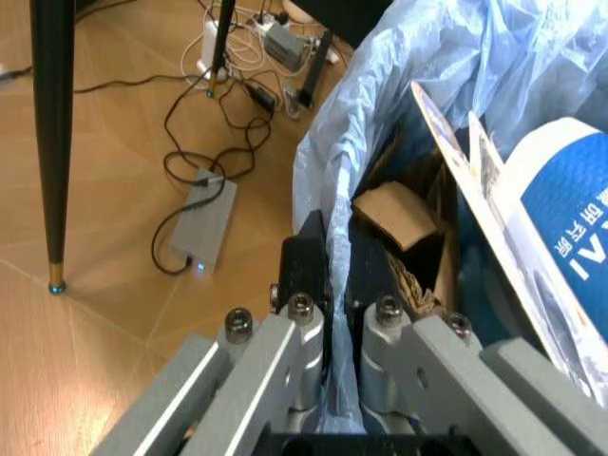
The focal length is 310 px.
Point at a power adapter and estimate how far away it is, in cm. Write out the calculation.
Location: (204, 222)
Edge pixels: (185, 211), (227, 228)
Span in pixels = √((227 − 185)² + (228 − 211)²) = 45 px
Real span ≈ 13.1 cm
Depth = focal length × real span / span in pixels = 310 × 13.1 / 45 = 90.2 cm
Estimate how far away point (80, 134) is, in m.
0.946
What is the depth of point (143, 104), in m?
1.096
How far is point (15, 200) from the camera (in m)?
0.792
